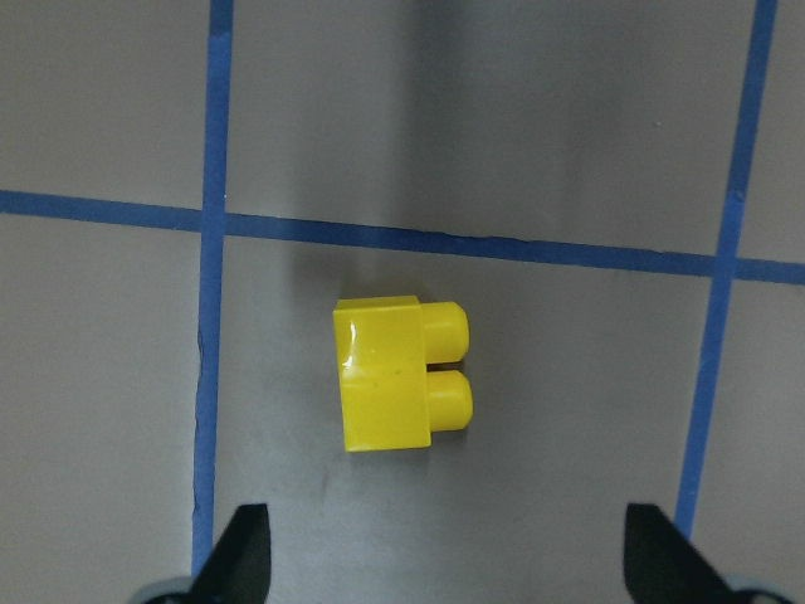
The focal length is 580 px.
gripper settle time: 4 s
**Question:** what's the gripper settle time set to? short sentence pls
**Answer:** The gripper settle time is 4 s.

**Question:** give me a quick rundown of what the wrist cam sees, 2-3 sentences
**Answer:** A yellow toy brick with two studs lies on its side on a grey surface marked with blue lines. Two dark gripper fingertips show at the bottom left and bottom right. Nothing else is on the surface nearby.

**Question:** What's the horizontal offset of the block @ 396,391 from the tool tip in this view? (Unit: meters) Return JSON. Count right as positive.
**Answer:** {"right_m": -0.017}

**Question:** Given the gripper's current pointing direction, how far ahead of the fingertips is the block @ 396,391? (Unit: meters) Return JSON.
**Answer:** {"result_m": 0.087}

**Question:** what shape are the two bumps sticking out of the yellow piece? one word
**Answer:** cylindrical

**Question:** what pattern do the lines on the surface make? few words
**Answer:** a blue grid

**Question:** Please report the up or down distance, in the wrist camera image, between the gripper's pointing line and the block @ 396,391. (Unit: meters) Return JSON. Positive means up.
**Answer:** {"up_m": 0.011}

